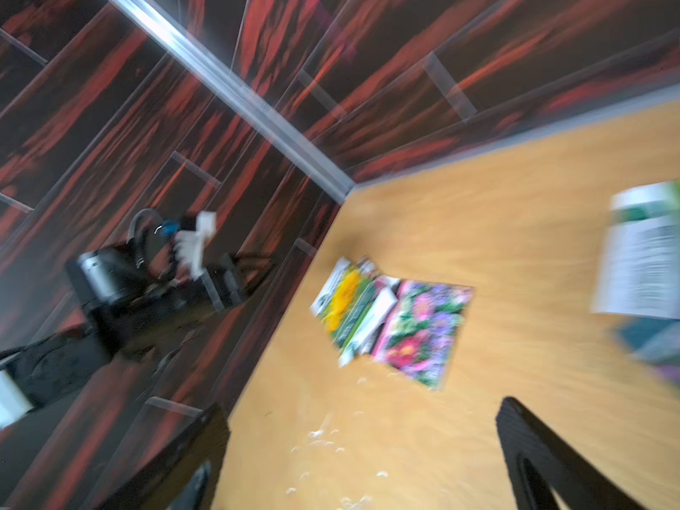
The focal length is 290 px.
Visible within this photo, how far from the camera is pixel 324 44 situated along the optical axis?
0.446 m

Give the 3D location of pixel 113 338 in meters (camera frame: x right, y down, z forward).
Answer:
(-0.263, 0.090, 0.349)

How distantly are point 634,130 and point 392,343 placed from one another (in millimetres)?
337

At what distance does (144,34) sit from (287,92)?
1.096 ft

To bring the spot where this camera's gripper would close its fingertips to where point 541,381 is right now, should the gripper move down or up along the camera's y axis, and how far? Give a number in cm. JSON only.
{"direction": "down", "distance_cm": 4.7}

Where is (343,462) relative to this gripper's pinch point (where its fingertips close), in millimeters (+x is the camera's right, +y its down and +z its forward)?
(-1, 182, 248)

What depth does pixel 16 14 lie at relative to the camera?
0.545 m

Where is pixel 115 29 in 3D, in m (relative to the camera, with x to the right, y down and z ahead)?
(-0.457, -0.430, 0.608)

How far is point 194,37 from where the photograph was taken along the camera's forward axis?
0.611 meters

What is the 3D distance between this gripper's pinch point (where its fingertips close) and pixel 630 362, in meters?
0.222

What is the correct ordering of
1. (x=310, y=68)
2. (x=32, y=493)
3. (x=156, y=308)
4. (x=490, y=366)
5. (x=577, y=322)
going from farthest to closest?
(x=32, y=493), (x=310, y=68), (x=156, y=308), (x=490, y=366), (x=577, y=322)

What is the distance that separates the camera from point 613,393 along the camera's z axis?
19.0 cm

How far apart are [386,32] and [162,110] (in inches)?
20.88

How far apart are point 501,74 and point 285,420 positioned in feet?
1.861

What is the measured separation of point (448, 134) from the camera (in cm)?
47.6

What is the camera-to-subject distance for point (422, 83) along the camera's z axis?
417 millimetres

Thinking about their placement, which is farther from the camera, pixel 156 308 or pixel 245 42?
pixel 245 42

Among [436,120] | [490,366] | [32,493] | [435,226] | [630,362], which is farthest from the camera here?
[32,493]

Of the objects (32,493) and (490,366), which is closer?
(490,366)

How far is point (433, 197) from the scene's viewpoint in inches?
18.55

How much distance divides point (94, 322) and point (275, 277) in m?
0.455

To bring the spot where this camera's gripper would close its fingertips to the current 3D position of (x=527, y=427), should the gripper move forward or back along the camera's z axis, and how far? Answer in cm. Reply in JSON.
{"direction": "back", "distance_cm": 2.6}

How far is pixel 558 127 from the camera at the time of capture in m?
0.346

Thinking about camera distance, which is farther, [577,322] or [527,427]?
[577,322]

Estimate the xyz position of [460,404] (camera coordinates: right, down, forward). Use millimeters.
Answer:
(117, 134, 269)

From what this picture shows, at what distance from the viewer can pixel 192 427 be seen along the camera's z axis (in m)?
0.080

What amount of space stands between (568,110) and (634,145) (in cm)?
10.4
